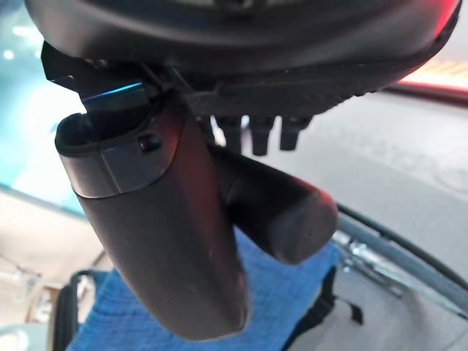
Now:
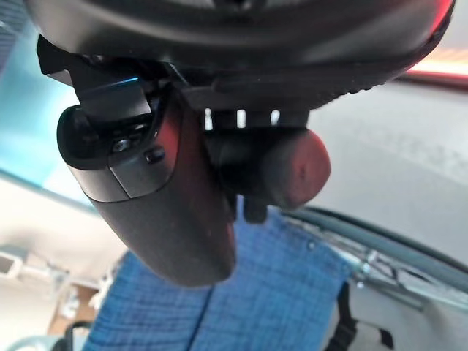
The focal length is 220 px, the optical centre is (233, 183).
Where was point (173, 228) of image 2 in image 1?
on the gripper
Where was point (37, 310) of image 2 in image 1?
[7, 315]
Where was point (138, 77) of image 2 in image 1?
on the gripper
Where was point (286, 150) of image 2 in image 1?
moved
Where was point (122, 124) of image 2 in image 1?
on the gripper
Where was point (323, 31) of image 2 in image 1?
on the gripper
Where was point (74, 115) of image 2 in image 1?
on the gripper
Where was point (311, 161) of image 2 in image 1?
moved
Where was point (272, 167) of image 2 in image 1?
moved
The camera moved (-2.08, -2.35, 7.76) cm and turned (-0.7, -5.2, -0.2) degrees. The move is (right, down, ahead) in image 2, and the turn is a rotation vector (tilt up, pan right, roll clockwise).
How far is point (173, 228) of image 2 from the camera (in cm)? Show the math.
Same point in image 1: it moves with the camera, so can't triangulate
Depth by eye: about 7.4 cm
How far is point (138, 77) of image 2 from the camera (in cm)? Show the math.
Same point in image 1: it moves with the camera, so can't triangulate
Depth by eye: about 5.7 cm
